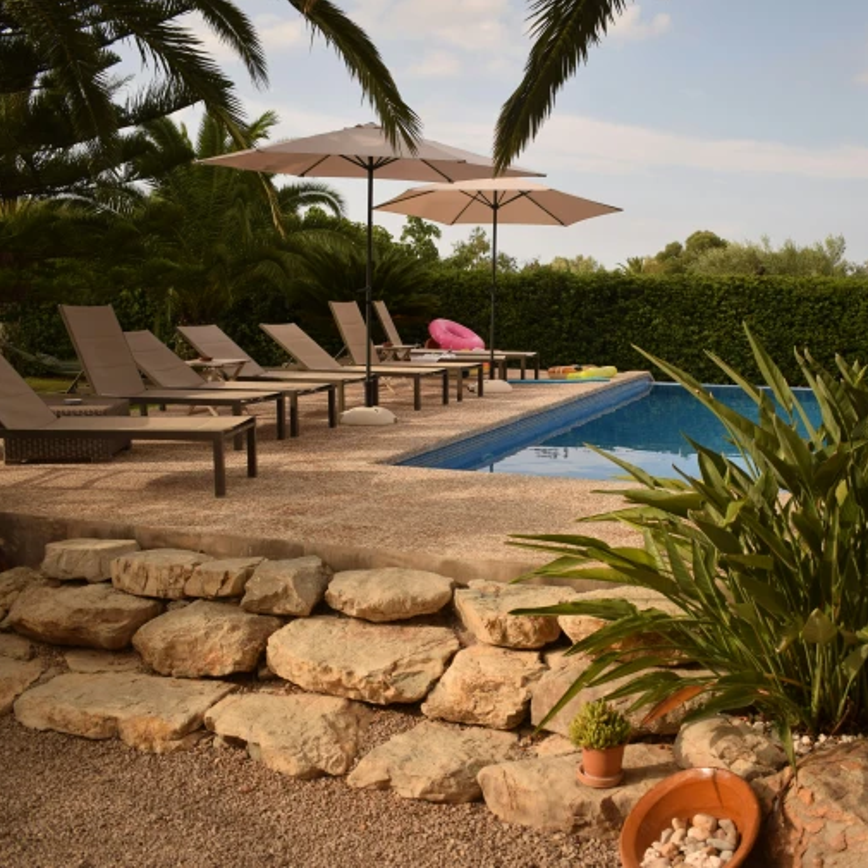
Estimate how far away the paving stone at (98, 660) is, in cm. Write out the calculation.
Endpoints: (64, 661), (141, 661)
Actual size ≈ 33.5 cm
Size in pixels = 141 - 64 = 77 px
Focal length ≈ 1060 px
Depth = focal length · actual size / size in pixels = 1060 · 33.5 / 77 = 461.2 cm
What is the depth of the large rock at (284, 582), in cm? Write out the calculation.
Endpoints: (244, 585), (327, 585)
Actual size ≈ 34.6 cm
Size in pixels = 327 - 244 = 83 px
Depth = focal length · actual size / size in pixels = 1060 · 34.6 / 83 = 441.9 cm
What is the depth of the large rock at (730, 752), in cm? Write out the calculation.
Endpoints: (675, 739), (787, 760)
Actual size ≈ 35.2 cm
Size in pixels = √((787 - 675)² + (760 - 739)²) = 114 px
Depth = focal length · actual size / size in pixels = 1060 · 35.2 / 114 = 327.3 cm
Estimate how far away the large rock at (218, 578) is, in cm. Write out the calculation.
Endpoints: (184, 594), (262, 558)
Actual size ≈ 37.0 cm
Size in pixels = √((262 - 184)² + (594 - 558)²) = 86 px
Depth = focal length · actual size / size in pixels = 1060 · 37.0 / 86 = 456.0 cm
